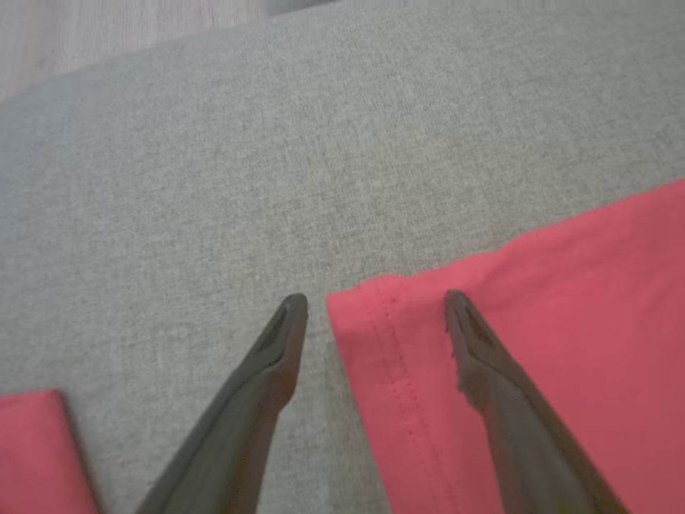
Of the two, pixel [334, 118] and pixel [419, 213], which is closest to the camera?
pixel [419, 213]
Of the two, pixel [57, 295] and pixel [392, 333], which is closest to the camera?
pixel [392, 333]
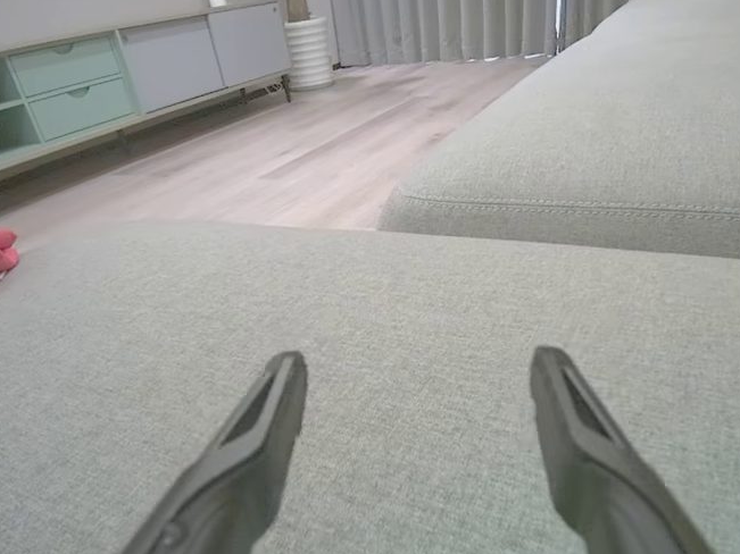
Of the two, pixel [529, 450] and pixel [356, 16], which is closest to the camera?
pixel [529, 450]
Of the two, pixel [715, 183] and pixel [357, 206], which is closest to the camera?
pixel [715, 183]
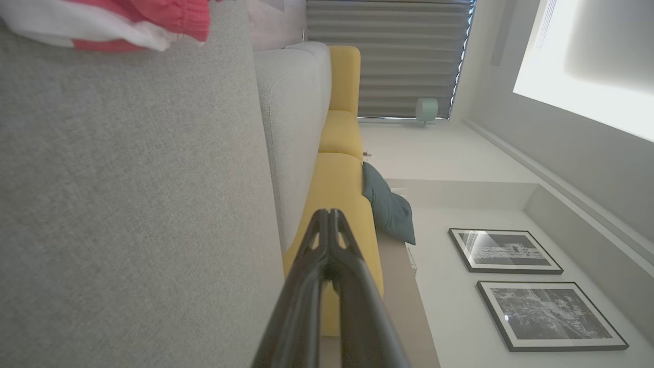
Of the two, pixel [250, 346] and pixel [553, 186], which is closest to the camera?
pixel [250, 346]
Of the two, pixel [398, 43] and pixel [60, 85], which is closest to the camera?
pixel [60, 85]
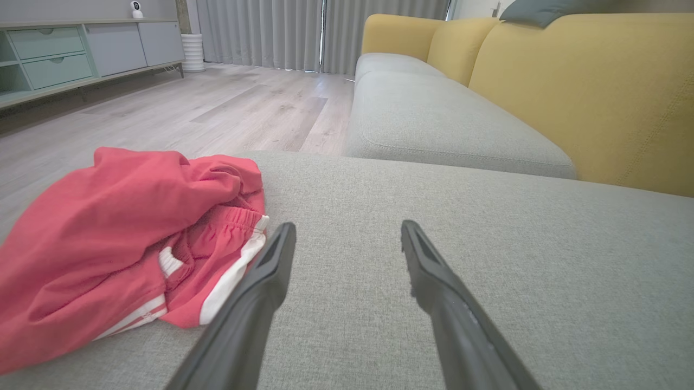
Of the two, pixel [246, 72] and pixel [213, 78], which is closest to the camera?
pixel [213, 78]
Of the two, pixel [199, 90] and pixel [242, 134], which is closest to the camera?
pixel [242, 134]
